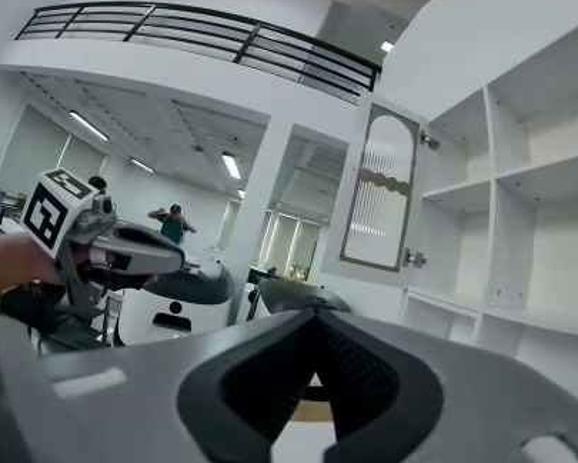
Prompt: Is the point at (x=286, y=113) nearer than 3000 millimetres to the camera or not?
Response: Yes.

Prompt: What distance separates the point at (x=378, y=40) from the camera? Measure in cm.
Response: 264.6

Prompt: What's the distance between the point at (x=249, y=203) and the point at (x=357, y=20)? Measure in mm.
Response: 3467

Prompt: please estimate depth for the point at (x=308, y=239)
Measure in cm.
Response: 581.9

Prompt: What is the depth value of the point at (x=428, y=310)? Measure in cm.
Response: 61.7

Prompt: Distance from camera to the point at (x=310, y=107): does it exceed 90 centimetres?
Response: Yes.

